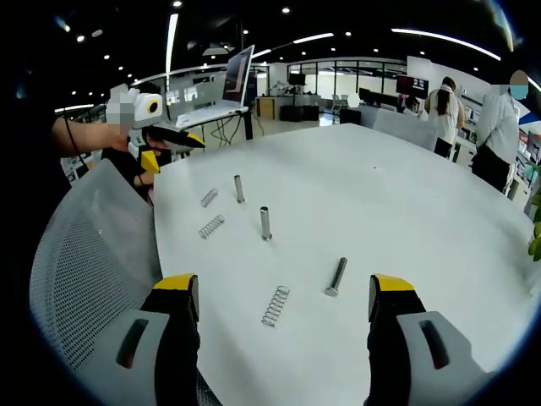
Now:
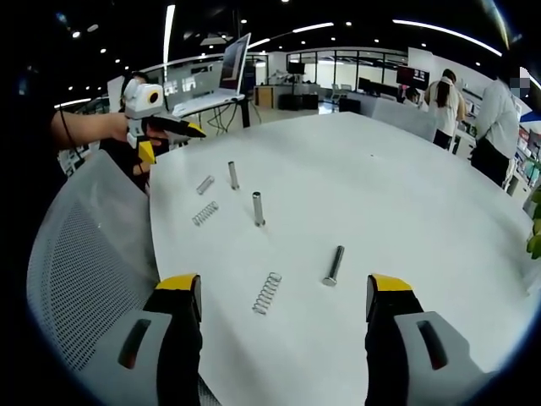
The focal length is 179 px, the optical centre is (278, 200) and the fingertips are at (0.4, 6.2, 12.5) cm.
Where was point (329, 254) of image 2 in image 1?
[332, 265]
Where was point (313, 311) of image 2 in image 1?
[317, 322]
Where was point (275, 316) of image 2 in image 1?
[283, 328]
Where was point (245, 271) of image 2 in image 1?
[253, 285]
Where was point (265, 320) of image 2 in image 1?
[273, 332]
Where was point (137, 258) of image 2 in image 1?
[141, 267]
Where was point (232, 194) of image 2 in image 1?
[238, 208]
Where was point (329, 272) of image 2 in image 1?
[331, 283]
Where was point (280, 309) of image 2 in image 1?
[287, 321]
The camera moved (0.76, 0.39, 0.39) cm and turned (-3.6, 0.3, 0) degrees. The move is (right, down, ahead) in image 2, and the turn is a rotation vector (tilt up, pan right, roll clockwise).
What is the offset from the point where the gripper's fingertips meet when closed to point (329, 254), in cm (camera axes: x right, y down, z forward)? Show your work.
Same point in image 1: (332, 265)
Lens distortion: small
Without the rotation = (332, 265) rotated by (3.6, -0.3, 0) degrees = (330, 252)
Shift in y = 252 - 254 = -2 px, too small to triangulate
Estimated depth ~ 23.1 cm
Right of the camera ~ 7.1 cm
Down from the camera ~ 7.4 cm
From the fingertips = (right, down, depth) - fingertips = (7.1, 7.4, 23.1) - (0.4, 6.2, 12.5) = (6.7, 1.2, 10.6) cm
Between the fingers? no
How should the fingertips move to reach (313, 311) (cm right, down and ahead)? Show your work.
Same point in image 1: (317, 322)
Lens distortion: too large to triangulate
Estimated depth ~ 16.9 cm
Right of the camera ~ 3.9 cm
Down from the camera ~ 12.4 cm
From the fingertips = (right, down, depth) - fingertips = (3.9, 12.4, 16.9) - (0.4, 6.2, 12.5) = (3.5, 6.2, 4.4) cm
Between the fingers? no
